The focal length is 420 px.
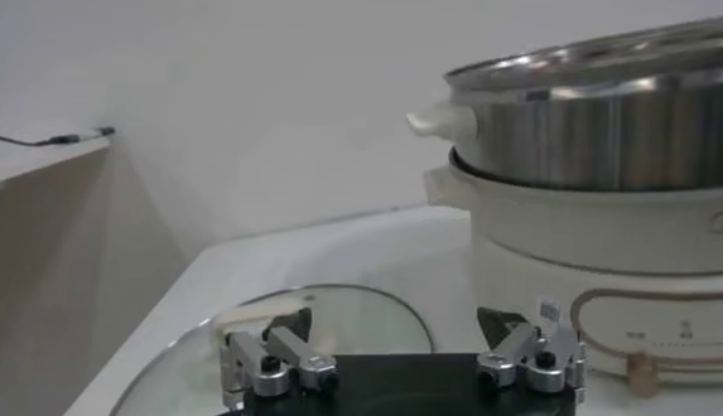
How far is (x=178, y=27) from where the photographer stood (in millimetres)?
607

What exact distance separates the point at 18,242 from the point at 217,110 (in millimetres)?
422

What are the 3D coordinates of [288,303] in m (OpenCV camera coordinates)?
(-0.062, 0.081, 0.352)

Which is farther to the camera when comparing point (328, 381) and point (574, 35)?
point (574, 35)

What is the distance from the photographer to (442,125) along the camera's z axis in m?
0.310

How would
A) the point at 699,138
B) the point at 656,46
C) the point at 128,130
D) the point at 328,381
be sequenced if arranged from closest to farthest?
the point at 328,381, the point at 699,138, the point at 656,46, the point at 128,130

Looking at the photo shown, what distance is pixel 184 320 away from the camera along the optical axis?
488mm

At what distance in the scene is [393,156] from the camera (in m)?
0.669

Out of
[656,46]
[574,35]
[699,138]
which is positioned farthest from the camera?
[574,35]

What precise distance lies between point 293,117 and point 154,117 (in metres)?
0.214

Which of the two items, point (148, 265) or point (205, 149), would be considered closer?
point (205, 149)

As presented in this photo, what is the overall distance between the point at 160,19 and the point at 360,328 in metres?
0.522

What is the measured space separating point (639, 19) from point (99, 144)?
0.821m

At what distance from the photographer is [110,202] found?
2.274 ft

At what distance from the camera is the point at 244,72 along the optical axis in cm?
62.8

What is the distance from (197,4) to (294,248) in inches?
14.79

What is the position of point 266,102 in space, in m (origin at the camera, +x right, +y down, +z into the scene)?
(-0.144, -0.161, 0.642)

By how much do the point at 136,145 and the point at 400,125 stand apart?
417 mm

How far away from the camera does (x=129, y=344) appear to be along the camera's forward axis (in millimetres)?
467

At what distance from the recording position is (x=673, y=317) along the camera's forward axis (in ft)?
0.819

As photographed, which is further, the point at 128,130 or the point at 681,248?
the point at 128,130

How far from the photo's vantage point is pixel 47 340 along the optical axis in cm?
77.5

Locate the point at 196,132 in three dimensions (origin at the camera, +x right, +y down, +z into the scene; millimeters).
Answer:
(-258, -117, 657)
